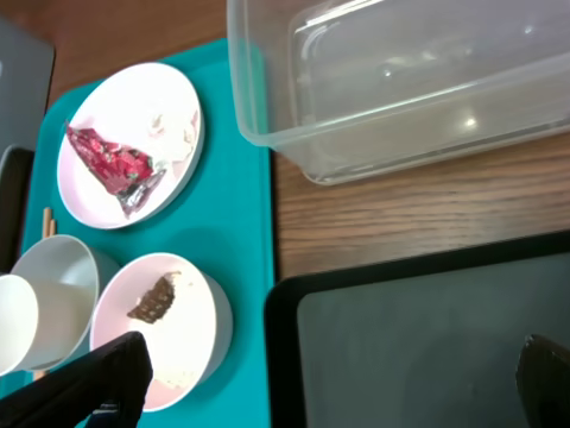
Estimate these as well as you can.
The approach-axis offset between the TCP and the plate at 146,95 is 36.9 centimetres.
In the photo, the small brown food scrap at 157,301 is found to the left of the gripper.
The lateral and vertical move bringing the gripper in line with the plate at 146,95 is 20.9 centimetres left and 1.2 centimetres up.
Distance from the claw tips to the red wrapper is estimated at 38.3 centimetres.
The range from the camera to the small brown food scrap at 157,301 is 33.7 centimetres.
